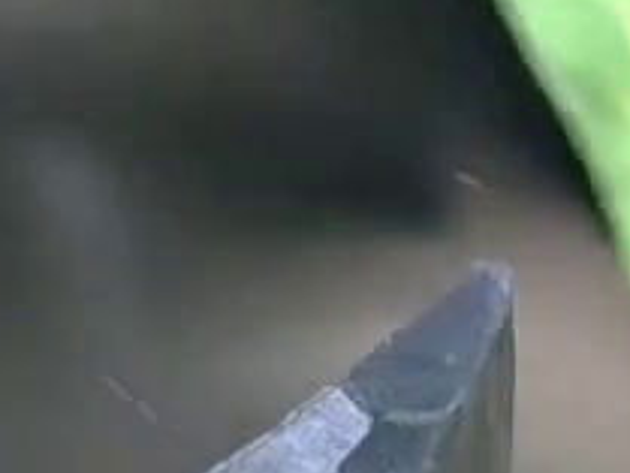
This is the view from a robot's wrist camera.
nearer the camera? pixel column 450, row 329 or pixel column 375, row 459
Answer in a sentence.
Pixel column 375, row 459 is the nearer one.
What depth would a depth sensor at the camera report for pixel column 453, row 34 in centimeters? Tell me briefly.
11.5 centimeters or so.
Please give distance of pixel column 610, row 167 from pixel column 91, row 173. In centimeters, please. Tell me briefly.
6.1 centimeters
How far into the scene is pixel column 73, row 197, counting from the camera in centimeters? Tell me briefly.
About 12.2 centimeters.
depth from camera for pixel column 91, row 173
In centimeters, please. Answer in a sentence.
I'd say 12.1 centimeters.
